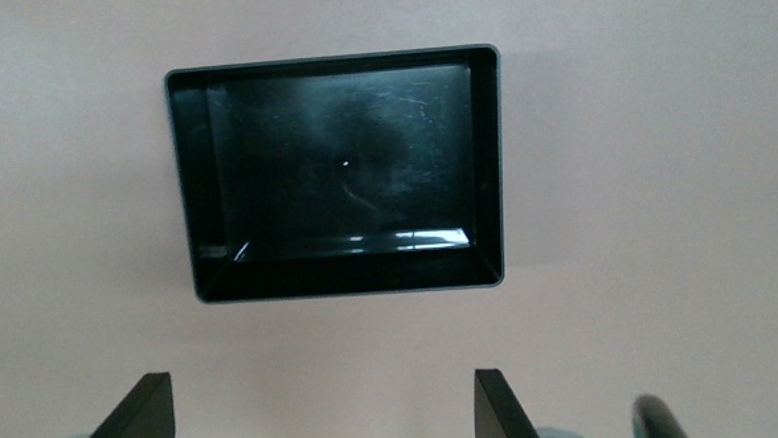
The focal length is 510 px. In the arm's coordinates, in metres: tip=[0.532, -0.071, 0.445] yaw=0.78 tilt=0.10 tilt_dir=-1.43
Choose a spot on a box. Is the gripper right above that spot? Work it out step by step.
Box: pixel (487, 166)
Where the gripper would land: (369, 167)
Error right in the picture ≈ 0.129 m
Error up in the picture ≈ 0.008 m
Picture right, in the arm's axes = (cos(yaw), sin(yaw)) = (cos(0.78), sin(0.78)) = (0.711, 0.703)
Picture up, in the arm's axes = (-sin(yaw), cos(yaw)) = (-0.703, 0.711)
Move = error right × picture right + error up × picture up = 0.129 × (0.711, 0.703) + 0.008 × (-0.703, 0.711) = (0.086, 0.096) m
Goal = tip + move = (0.532, -0.071) + (0.086, 0.096) = (0.618, 0.025) m
Distance to move = √(0.086² + 0.096²) = 0.129 m
Lined up (within 0.02 m)? 0.129 ≥ 0.02, so no
